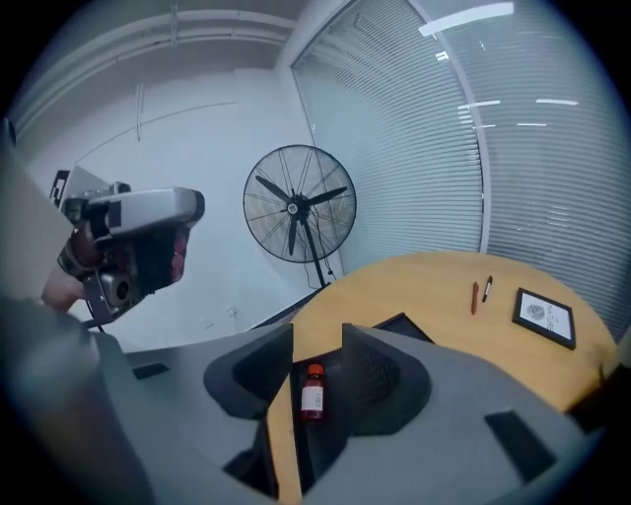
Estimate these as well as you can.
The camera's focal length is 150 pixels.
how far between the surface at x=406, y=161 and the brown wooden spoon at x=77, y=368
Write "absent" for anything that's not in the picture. absent
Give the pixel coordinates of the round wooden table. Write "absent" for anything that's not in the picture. x=434, y=285
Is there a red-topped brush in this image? no
